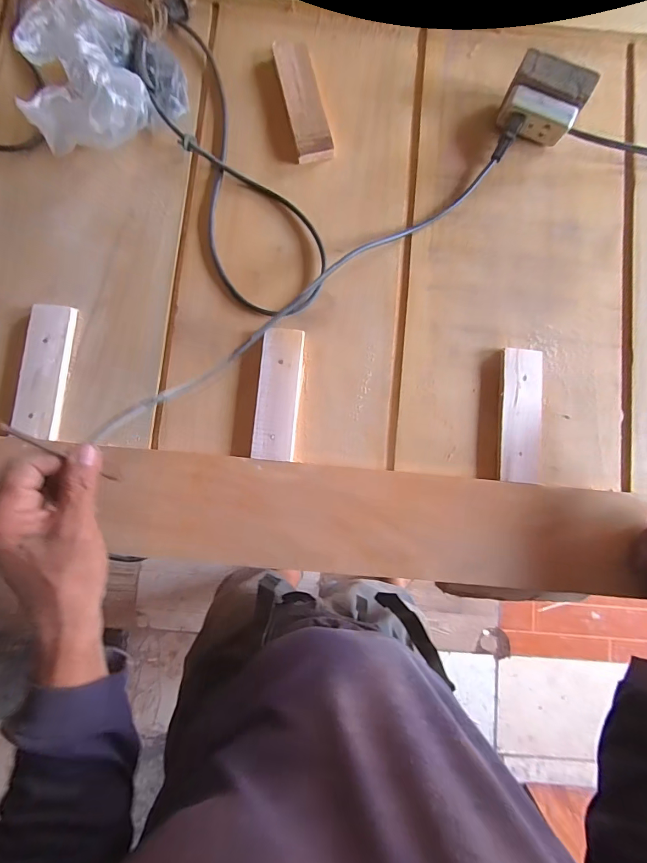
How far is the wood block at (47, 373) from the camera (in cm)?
44.5
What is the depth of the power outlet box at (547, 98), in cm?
45.9
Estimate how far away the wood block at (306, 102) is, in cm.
48.6
